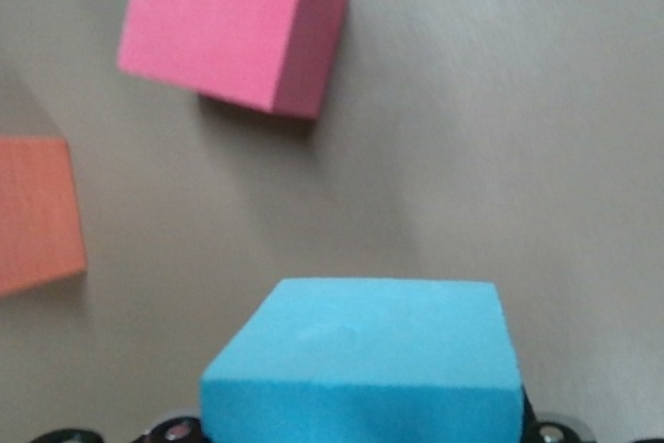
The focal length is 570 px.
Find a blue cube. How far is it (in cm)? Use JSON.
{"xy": [363, 404], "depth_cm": 10.5}
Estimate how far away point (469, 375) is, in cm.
10.9
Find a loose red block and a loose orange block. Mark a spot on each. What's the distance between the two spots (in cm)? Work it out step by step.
Loose red block: at (227, 8), depth: about 19.5 cm
Loose orange block: at (9, 213), depth: about 22.8 cm
Gap in the image plane: about 12.4 cm
Depth gap = 22.8 - 19.5 = 3.3 cm
Total distance = sqrt(gap in the image plane^2 + depth gap^2) = sqrt(12.4^2 + 3.3^2) = 12.8 cm
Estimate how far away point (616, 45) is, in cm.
24.1
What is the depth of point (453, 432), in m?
0.105
